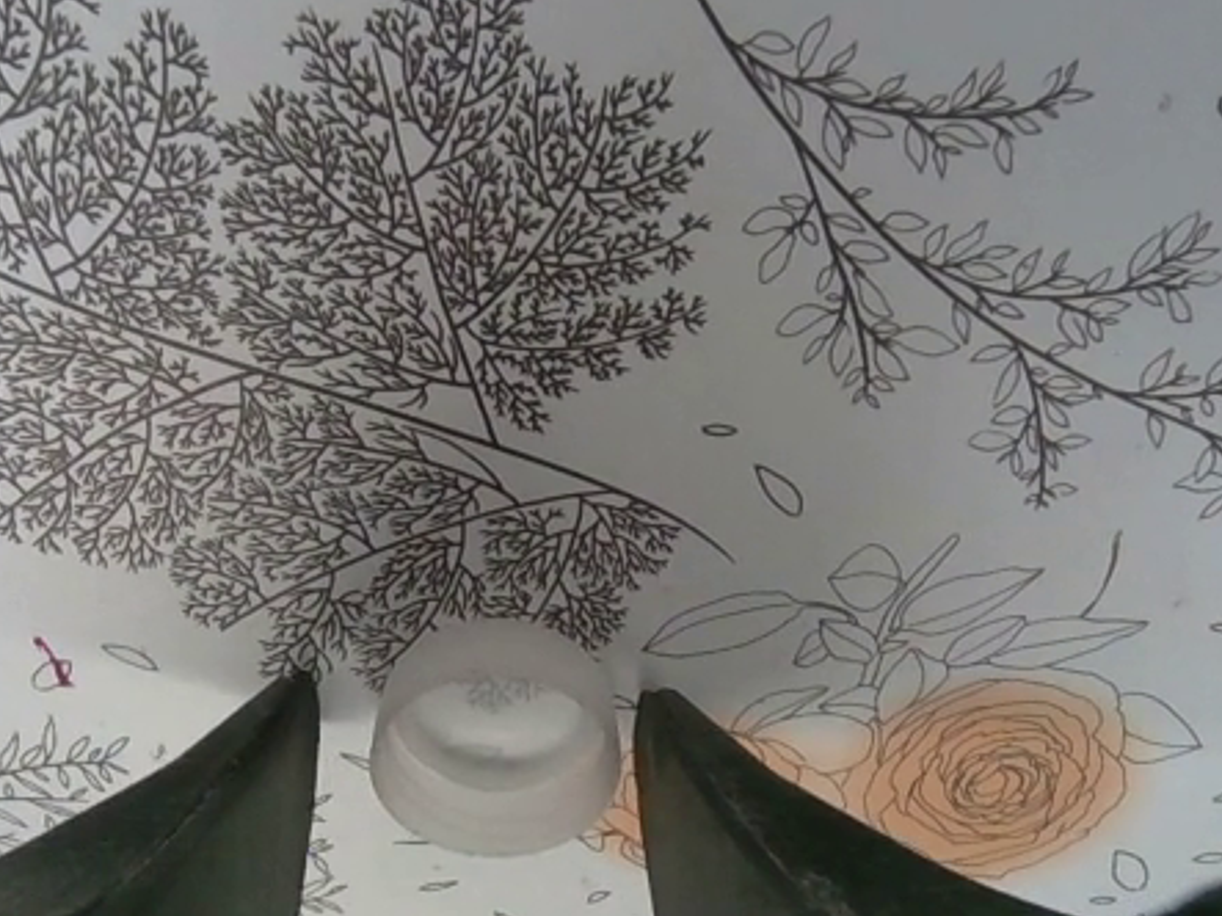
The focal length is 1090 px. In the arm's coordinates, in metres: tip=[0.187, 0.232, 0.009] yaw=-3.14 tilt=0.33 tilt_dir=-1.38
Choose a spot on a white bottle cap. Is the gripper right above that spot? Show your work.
White bottle cap: pixel (497, 721)
Spot straight below the gripper: (475, 706)
Offset right in the image ≈ 0.003 m
Offset up in the image ≈ -0.002 m
Image right, in the arm's axes = (cos(yaw), sin(yaw)) = (cos(-3.14), sin(-3.14)) = (-1.000, -0.002)
Image up, in the arm's axes = (-sin(yaw), cos(yaw)) = (0.002, -1.000)
Move = offset right × image right + offset up × image up = 0.003 × (-1.000, -0.002) + (-0.002) × (0.002, -1.000) = (-0.003, 0.002) m
New position = tip + move = (0.187, 0.232) + (-0.003, 0.002) = (0.184, 0.234) m
Length of the move = √((-0.003)² + 0.002²) = 0.004 m
Lined up (within 0.02 m)? 0.004 < 0.02, so yes
